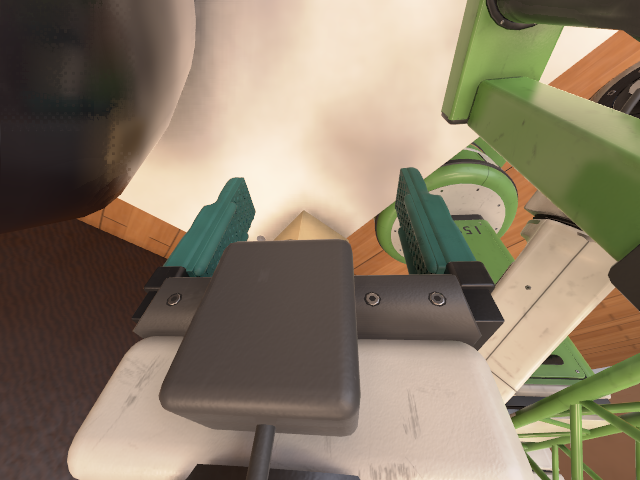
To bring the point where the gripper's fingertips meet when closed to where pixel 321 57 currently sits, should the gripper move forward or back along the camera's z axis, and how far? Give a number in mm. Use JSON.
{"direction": "forward", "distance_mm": 64}

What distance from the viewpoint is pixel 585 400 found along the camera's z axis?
0.236m

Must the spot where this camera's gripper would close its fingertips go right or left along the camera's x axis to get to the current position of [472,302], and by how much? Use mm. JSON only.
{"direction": "right", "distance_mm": 47}

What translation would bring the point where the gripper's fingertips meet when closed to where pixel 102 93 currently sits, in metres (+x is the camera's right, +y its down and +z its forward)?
(-0.091, -0.029, -0.056)

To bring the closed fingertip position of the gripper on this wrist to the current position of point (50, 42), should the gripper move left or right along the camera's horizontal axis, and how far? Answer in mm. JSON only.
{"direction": "left", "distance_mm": 90}

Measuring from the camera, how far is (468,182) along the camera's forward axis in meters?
0.604

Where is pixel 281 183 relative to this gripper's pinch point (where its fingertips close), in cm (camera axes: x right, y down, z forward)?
(-5.1, -4.3, 15.8)

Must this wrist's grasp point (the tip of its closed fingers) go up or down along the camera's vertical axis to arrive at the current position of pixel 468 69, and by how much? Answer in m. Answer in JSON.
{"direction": "up", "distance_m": 0.076}

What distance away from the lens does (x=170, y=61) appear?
0.443 feet

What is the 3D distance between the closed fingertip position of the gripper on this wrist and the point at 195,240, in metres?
0.080

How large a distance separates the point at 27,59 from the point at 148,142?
0.062 meters

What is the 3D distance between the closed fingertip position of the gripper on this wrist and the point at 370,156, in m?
0.155

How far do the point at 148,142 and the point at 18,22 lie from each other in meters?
0.067

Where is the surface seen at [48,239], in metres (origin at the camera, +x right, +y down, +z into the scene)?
(-1.492, -0.003, 1.317)

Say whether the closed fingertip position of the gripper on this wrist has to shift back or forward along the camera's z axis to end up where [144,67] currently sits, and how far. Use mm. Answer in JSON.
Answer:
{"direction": "back", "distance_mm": 48}

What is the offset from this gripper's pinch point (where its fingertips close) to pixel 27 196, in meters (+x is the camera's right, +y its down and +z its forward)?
(-0.132, 0.012, -0.048)

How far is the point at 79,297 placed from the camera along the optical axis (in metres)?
1.272

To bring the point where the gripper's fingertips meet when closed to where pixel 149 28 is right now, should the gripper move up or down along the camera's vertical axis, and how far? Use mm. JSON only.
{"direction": "up", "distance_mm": 64}

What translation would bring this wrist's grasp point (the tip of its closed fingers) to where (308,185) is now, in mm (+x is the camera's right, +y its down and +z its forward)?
(-16, -40, 158)

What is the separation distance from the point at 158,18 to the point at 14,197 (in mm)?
105
